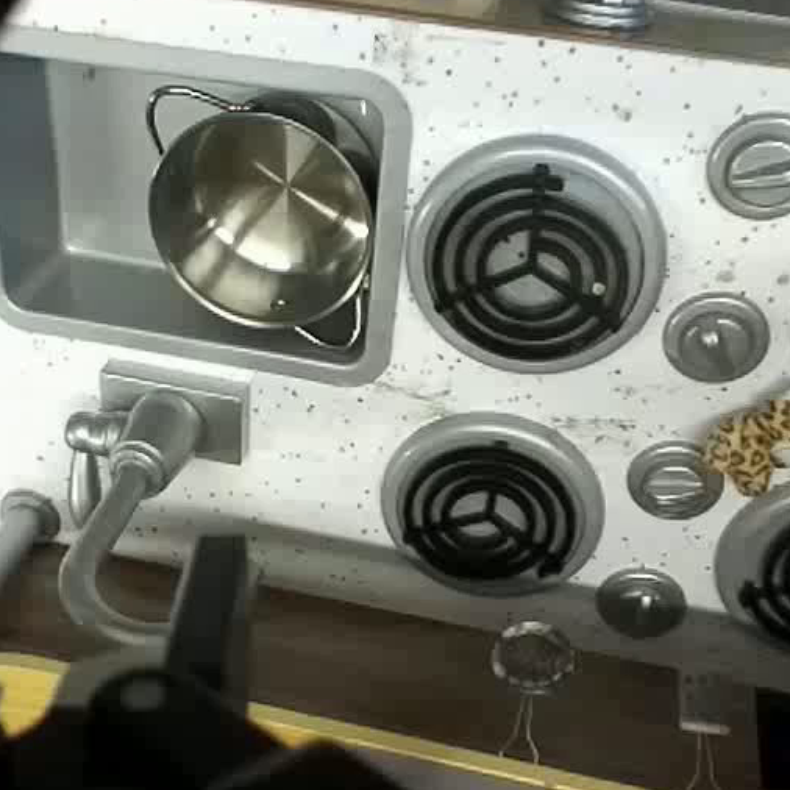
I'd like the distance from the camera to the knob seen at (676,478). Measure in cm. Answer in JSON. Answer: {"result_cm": 66.0}
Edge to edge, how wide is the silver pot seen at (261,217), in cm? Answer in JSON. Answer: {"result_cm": 13.2}
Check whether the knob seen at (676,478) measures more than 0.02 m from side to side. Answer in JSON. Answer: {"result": true}
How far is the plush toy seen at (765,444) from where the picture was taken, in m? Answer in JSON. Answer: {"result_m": 0.614}
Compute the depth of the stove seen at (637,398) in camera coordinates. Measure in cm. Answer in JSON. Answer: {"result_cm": 63.8}
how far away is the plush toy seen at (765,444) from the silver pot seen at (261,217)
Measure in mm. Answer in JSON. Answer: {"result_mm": 301}
